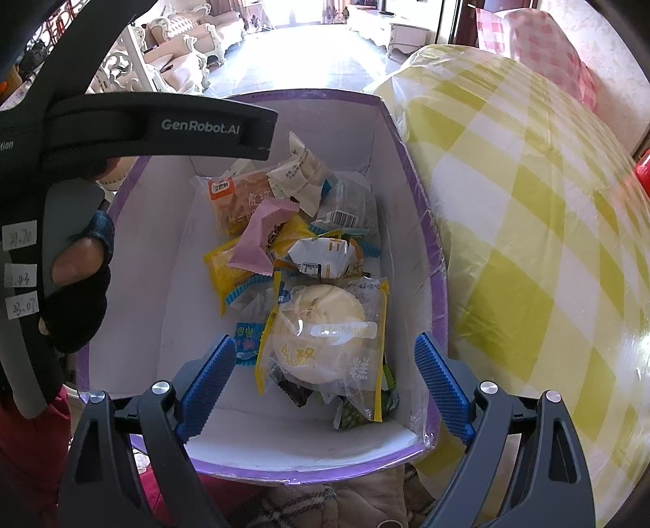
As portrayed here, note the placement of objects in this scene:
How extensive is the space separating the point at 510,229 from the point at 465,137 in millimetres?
95

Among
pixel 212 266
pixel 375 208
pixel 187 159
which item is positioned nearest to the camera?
pixel 212 266

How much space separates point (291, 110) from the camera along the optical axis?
0.786 feet

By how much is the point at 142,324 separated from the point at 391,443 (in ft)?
0.815

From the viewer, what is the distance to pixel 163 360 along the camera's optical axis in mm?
221

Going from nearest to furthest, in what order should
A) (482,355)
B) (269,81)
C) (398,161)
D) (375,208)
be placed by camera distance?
(482,355)
(398,161)
(375,208)
(269,81)

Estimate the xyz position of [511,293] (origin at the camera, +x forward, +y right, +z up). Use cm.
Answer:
(11.2, 10.4, -1.3)

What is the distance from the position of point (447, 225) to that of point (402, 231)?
62 mm

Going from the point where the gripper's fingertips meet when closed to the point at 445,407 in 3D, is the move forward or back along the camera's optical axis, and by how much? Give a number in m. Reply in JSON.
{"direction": "back", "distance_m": 0.056}

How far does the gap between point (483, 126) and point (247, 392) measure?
1.119 ft

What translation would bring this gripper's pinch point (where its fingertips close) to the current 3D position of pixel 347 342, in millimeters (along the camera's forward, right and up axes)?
(12, 11, -6)

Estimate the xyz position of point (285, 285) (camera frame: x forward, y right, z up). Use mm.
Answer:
(191, -31, -12)

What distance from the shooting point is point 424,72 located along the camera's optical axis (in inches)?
9.02

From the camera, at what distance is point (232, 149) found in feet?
0.237

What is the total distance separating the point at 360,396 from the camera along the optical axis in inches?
5.58

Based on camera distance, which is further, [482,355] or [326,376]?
[326,376]

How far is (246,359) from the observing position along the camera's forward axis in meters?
0.197

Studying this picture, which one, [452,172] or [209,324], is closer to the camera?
[452,172]

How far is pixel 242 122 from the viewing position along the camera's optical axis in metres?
0.070

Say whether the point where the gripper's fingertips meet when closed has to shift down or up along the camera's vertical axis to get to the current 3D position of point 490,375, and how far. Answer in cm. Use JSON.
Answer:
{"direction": "down", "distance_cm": 1.9}

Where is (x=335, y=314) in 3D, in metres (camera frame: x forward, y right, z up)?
(0.153, 0.006, -0.028)

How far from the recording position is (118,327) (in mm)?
168

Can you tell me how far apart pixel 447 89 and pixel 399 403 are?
328mm

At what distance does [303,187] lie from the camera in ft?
0.763

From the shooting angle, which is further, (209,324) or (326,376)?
(209,324)

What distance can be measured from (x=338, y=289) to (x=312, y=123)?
7.97 inches

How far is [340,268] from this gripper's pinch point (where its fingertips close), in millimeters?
59
